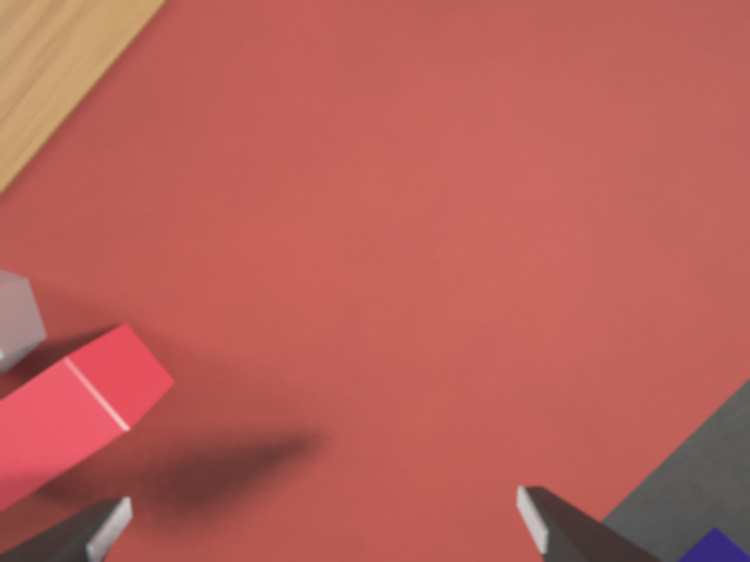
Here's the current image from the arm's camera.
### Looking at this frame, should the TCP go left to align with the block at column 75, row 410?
Yes.

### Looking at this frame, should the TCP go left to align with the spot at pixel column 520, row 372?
No.

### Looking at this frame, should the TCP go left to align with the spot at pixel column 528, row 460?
No.

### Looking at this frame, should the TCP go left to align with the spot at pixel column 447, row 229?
No.

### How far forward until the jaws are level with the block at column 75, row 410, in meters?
Around 0.023m to go.

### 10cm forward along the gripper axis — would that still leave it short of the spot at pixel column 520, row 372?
No.

